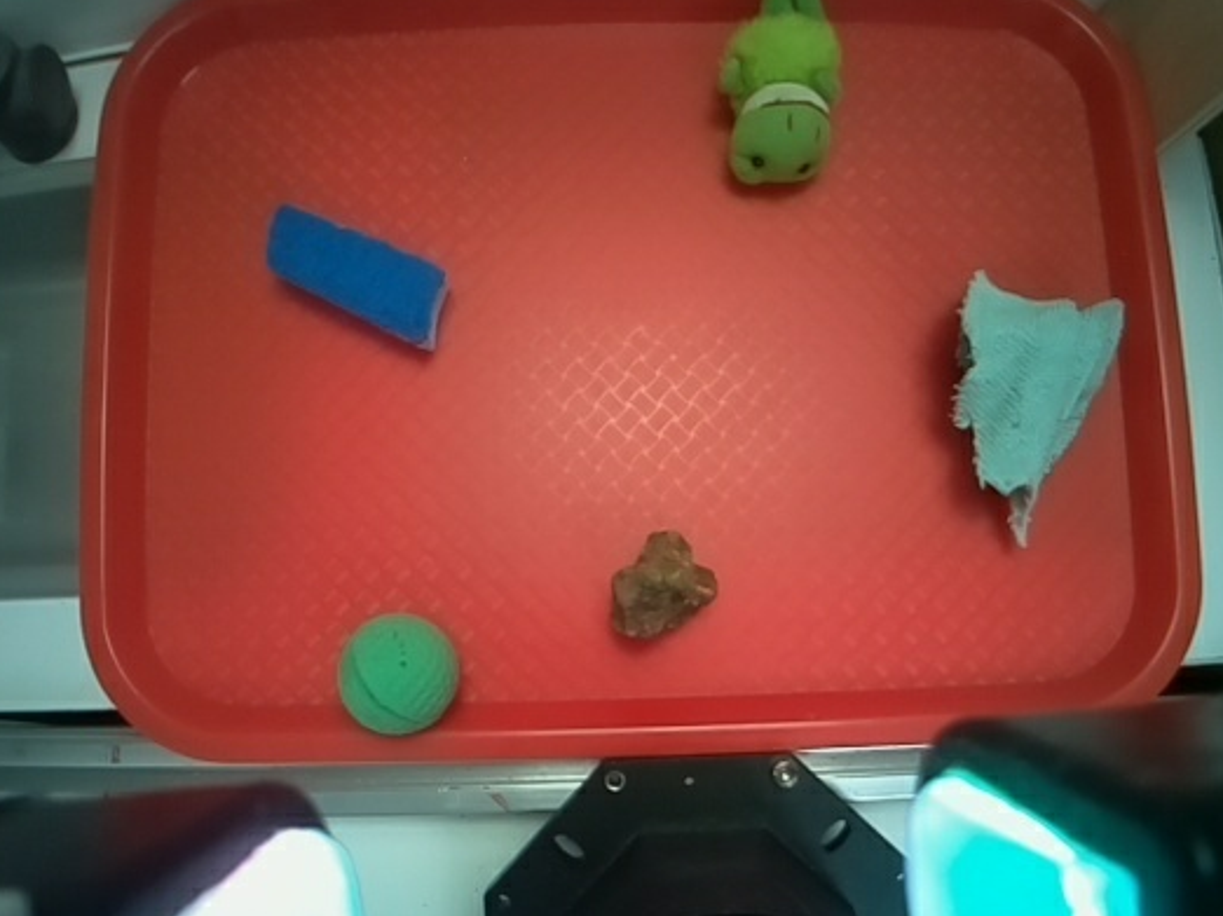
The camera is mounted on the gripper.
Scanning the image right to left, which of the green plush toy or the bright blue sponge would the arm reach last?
the bright blue sponge
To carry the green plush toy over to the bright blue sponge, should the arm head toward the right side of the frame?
no
